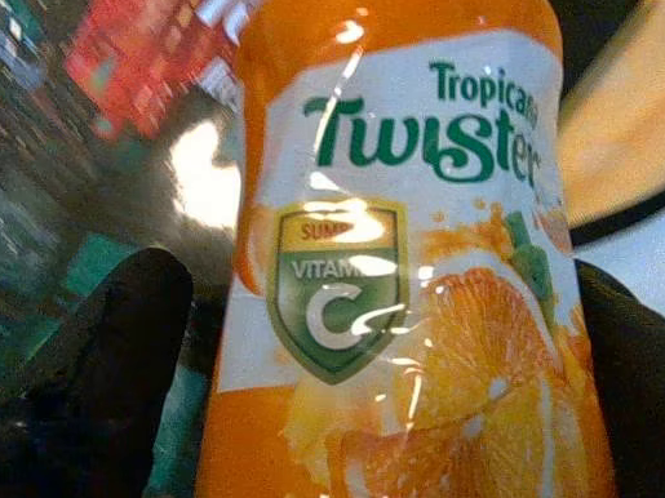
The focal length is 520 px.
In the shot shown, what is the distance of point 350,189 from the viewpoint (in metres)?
0.071

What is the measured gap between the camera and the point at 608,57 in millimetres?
127

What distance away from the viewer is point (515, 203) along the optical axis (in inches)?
2.84

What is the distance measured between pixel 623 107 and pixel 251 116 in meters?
0.091

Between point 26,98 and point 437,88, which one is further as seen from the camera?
point 26,98

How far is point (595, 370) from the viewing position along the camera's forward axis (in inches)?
3.12

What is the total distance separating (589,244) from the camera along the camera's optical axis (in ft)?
0.381

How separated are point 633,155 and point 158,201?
0.358ft

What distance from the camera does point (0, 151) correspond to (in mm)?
123

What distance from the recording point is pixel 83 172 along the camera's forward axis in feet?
0.399

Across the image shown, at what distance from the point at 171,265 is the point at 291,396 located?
3.8 cm

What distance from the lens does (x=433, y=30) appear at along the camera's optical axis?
73 millimetres

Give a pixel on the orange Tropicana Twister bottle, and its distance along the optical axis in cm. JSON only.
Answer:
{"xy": [407, 281], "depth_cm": 6.7}

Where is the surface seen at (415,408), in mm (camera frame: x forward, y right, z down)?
(63, 10, 19)

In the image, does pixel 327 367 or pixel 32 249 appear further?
pixel 32 249

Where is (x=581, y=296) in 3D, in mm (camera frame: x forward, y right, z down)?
(85, 40, 7)

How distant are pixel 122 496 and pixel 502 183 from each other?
6.6 cm
